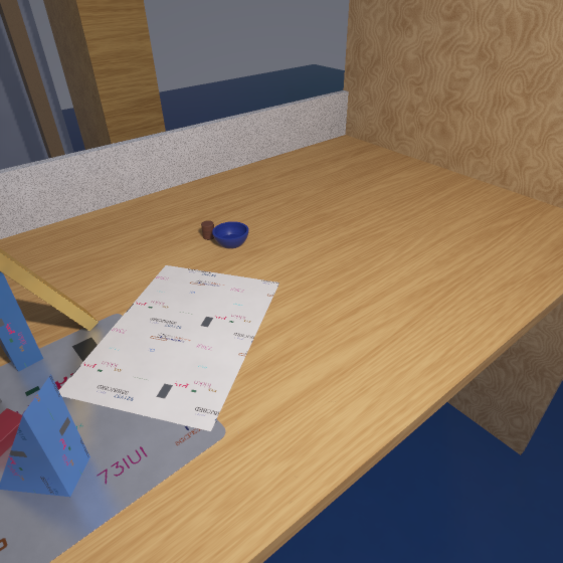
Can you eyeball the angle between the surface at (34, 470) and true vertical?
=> 0°
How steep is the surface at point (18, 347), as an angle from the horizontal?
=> 90°
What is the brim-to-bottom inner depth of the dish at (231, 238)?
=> 2.2 cm
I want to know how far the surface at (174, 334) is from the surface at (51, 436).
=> 24.6 cm
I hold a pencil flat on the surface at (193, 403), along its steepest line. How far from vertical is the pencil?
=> 90°
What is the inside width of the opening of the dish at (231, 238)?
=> 6.1 cm
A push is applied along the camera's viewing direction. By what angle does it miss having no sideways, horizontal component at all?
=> 54°
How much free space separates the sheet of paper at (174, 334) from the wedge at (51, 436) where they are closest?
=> 6.4 cm
